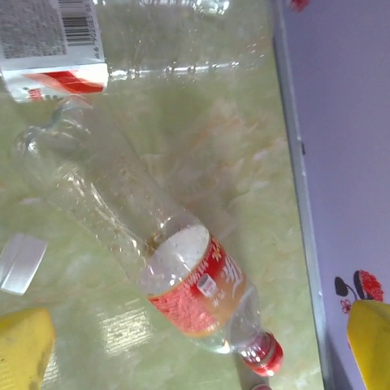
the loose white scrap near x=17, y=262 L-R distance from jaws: 9.8 centimeters to the left.
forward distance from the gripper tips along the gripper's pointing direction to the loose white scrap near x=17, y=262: 7.1 centimeters.
